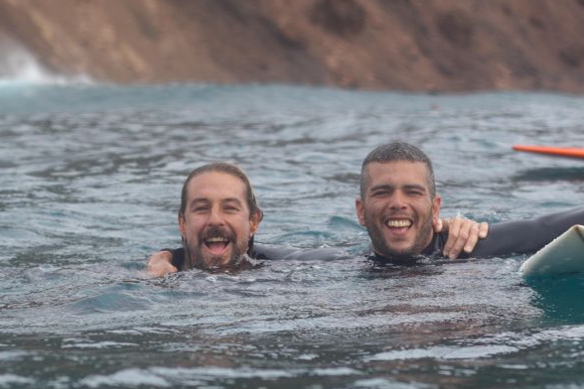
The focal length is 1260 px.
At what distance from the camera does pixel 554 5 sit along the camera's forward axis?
33044mm

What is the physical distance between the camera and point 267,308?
627 cm

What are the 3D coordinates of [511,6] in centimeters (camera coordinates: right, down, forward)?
(564, -482, 3219)

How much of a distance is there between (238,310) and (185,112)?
543 inches

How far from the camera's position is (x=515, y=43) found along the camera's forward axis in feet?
102

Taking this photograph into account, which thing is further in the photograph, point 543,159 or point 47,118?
point 47,118

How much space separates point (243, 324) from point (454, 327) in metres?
0.98

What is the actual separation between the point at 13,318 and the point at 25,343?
0.68 m

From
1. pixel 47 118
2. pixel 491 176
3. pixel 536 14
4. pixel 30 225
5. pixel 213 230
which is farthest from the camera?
pixel 536 14

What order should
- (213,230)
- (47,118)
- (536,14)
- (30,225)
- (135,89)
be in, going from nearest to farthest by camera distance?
(213,230) < (30,225) < (47,118) < (135,89) < (536,14)

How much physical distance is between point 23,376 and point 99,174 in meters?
8.33

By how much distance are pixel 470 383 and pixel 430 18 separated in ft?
87.5

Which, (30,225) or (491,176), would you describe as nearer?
(30,225)

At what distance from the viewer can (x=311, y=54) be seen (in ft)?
93.5

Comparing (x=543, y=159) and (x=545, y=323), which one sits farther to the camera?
(x=543, y=159)

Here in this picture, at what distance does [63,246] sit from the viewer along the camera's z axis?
9171 mm

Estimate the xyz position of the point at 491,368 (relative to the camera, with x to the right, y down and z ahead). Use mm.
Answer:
(770, 674, 4829)

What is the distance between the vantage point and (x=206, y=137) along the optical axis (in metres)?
16.5

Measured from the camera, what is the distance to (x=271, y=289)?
267 inches

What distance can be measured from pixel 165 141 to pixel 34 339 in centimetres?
1059

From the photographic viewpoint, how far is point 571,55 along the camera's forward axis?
32070 mm

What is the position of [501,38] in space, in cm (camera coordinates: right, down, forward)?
(518, -388, 3114)

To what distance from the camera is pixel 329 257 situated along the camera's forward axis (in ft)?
24.9
